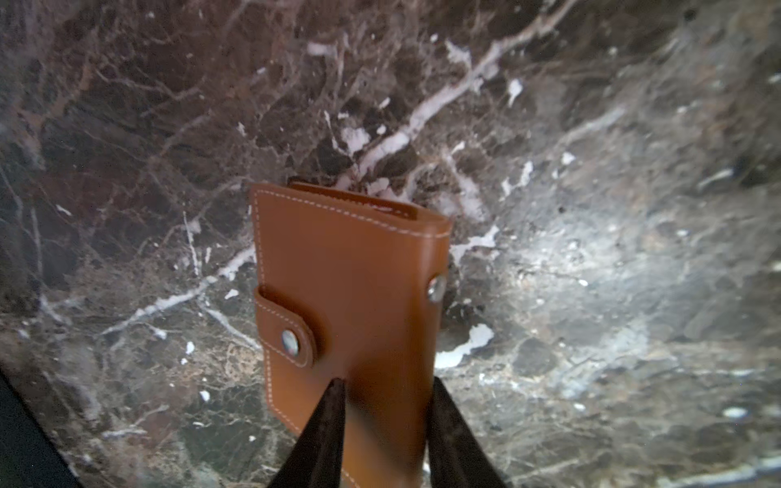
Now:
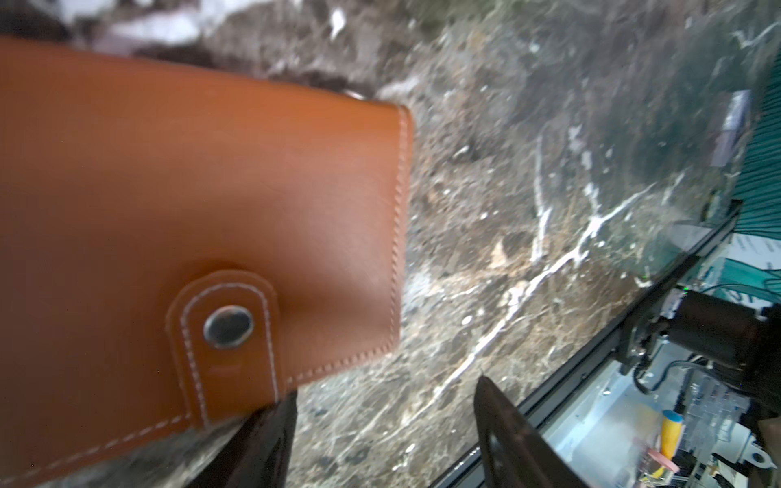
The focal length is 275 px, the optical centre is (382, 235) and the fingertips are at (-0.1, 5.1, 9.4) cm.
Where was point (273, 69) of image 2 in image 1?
[456, 149]
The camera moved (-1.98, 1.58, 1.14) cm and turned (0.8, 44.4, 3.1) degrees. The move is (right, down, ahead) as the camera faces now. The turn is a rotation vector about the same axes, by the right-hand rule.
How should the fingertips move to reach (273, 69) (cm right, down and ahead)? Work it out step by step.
Same point in image 1: (456, 149)
Lens distortion: small
Without the rotation = (456, 149) rotated by (-0.8, -44.4, -3.1) degrees = (222, 146)
Shift in y = 146 - 69 = 77 px
Pixels from centre = 146 - 235 = -89 px
Depth = (focal length * move down - pixels from centre * move ahead) / shift = (275 * 1.58 - (-89) * 1.14) / 77 = (434.5 - (-101.46)) / 77 = 535.96 / 77 = 7.0 cm
Right of the camera ≈ -2.7 cm
Down from the camera ≈ -3.9 cm
From the fingertips = (right, down, depth) - fingertips = (-2.7, -3.9, 7.0) - (-0.1, 5.1, 9.4) = (-2.6, -9.0, -2.4) cm
Between the fingers? no
